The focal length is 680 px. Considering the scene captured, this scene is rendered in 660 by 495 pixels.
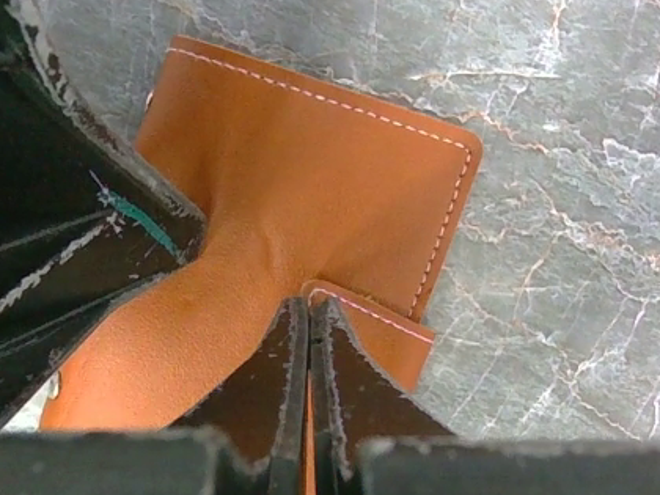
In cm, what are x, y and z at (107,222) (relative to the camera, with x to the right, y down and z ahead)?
(-3.9, -0.4, 11.8)

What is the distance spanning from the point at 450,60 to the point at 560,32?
28mm

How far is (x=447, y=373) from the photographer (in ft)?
0.583

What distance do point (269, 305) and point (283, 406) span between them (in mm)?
74

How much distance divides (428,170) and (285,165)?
3.3 centimetres

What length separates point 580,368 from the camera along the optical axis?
17.8 cm

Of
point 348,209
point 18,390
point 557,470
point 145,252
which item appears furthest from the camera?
point 348,209

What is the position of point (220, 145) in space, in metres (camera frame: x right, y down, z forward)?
(-0.025, -0.024, 0.156)

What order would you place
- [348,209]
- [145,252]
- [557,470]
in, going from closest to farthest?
[557,470], [145,252], [348,209]

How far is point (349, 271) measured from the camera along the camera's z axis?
0.158 meters

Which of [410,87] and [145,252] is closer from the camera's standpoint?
[145,252]

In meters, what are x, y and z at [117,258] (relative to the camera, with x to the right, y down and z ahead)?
(-0.040, 0.002, 0.127)

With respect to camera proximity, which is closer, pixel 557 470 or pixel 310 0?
pixel 557 470

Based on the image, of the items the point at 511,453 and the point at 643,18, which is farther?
the point at 643,18

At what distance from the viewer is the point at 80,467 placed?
0.108 ft

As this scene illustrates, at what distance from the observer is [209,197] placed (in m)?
0.158

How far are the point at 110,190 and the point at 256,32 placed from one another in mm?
68

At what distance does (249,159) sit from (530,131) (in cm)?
7.0

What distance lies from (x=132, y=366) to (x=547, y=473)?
0.146 metres

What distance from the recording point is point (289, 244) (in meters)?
0.158

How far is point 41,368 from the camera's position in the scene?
0.380ft

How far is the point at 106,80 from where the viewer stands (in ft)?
0.539

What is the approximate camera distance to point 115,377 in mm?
166
